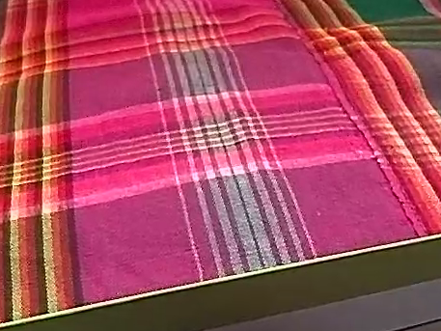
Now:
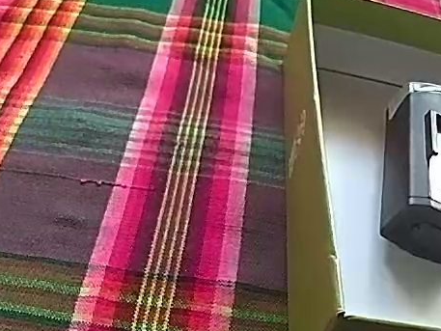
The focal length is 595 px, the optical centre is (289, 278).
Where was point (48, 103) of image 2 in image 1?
out of view
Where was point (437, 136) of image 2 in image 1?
out of view
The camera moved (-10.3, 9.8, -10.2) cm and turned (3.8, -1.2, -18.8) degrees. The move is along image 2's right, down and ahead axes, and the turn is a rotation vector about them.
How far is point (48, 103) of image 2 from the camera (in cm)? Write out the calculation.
Same point in image 1: out of view, so can't triangulate
Depth by eye: about 18.1 cm
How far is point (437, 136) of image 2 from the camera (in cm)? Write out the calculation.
Same point in image 1: out of view, so can't triangulate
Depth by eye: about 17.8 cm
